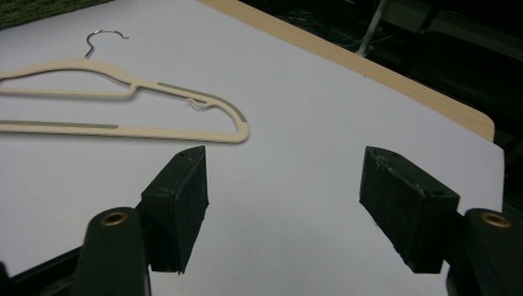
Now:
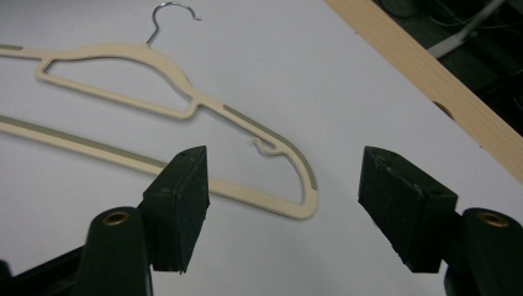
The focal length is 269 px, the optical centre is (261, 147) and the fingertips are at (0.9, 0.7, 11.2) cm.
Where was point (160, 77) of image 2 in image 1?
[100, 76]
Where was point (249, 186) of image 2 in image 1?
[190, 131]
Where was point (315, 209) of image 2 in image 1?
[247, 134]
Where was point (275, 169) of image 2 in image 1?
[210, 117]
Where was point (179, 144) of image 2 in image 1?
[126, 116]
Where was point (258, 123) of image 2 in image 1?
[189, 89]
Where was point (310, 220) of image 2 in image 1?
[245, 142]
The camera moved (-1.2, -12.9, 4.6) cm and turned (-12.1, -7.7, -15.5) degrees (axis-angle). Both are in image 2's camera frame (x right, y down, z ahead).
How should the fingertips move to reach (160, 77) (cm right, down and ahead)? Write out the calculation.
In image 1: (100, 76)
Lens distortion: small
With the camera's turn undone = (100, 76) rotated by (12.1, 7.7, 15.5) degrees = (165, -20)
Shift in y = -20 - 77 = -97 px
Pixels from centre = -20 - 147 = -167 px
Depth = (focal length * move down - pixels from centre * move ahead) / shift = (269 * (-12.9) - (-167) * 4.6) / (-97) = (-3470.1 - (-768.2)) / (-97) = -2701.9 / (-97) = 27.9 cm
Right of the camera = (x - centre x) * depth / focal length = (160 - 261) * 27.9 / 269 = -10.5 cm
Down from the camera = (y - centre y) * depth / focal length = (77 - 147) * 27.9 / 269 = -7.3 cm
From the fingertips = (right, down, depth) - fingertips = (-10.5, -7.3, 27.9) - (0.9, 0.7, 11.2) = (-11.4, -8.0, 16.7) cm
Between the fingers? no
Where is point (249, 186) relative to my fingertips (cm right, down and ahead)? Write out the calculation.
In image 1: (190, 131)
Lens distortion: small
With the camera's turn undone = (190, 131) rotated by (12.1, 7.7, 15.5) degrees = (240, 60)
Shift in y = 60 - 186 = -126 px
Pixels from centre = 60 - 147 = -87 px
Depth = (focal length * move down - pixels from centre * move ahead) / shift = (269 * (-12.9) - (-87) * 4.6) / (-126) = (-3470.1 - (-400.2)) / (-126) = -3069.9 / (-126) = 24.4 cm
Right of the camera = (x - centre x) * depth / focal length = (249 - 261) * 24.4 / 269 = -1.1 cm
Down from the camera = (y - centre y) * depth / focal length = (186 - 147) * 24.4 / 269 = 3.5 cm
From the fingertips = (right, down, depth) - fingertips = (-1.1, 3.5, 24.4) - (0.9, 0.7, 11.2) = (-2.0, 2.8, 13.2) cm
Between the fingers? no
